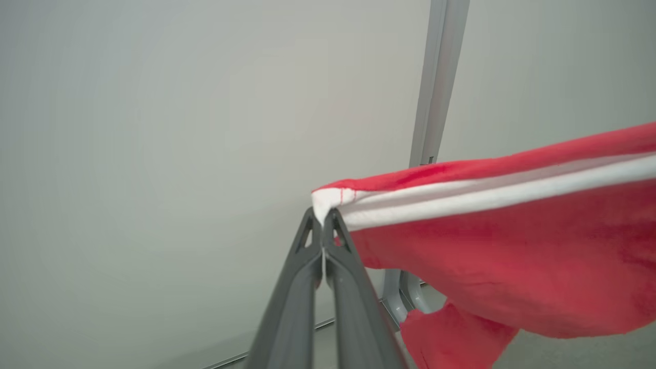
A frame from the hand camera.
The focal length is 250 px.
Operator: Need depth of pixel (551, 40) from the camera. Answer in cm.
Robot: Approximately 46.3 centimeters
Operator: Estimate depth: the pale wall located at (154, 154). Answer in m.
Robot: Approximately 0.309 meters
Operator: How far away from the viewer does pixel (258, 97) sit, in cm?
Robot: Approximately 32.2 centimeters
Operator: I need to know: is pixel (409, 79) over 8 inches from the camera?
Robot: Yep
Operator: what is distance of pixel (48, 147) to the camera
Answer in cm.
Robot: Approximately 26.1 centimeters
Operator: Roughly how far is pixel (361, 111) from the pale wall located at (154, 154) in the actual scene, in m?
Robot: Approximately 0.293 meters
